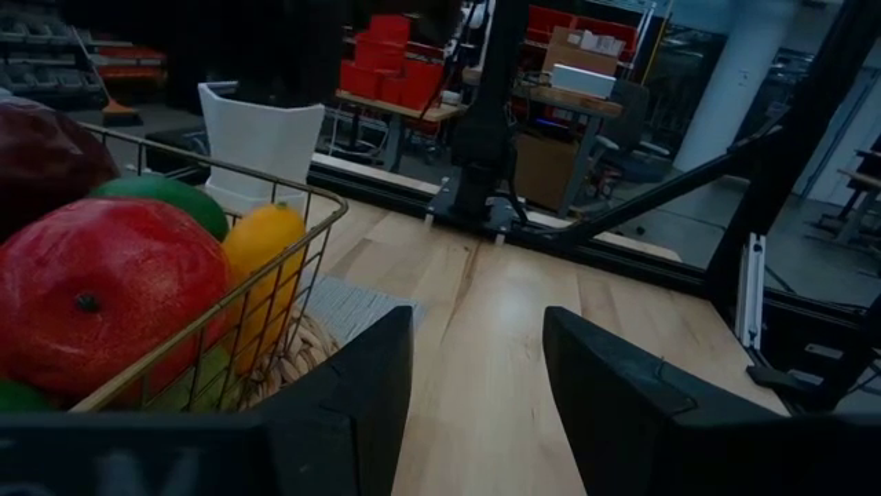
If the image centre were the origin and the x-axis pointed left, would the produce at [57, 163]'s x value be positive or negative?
positive

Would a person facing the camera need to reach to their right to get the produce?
yes

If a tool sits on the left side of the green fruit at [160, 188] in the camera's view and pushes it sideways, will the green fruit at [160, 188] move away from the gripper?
no

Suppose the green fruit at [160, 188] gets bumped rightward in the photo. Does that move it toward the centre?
yes

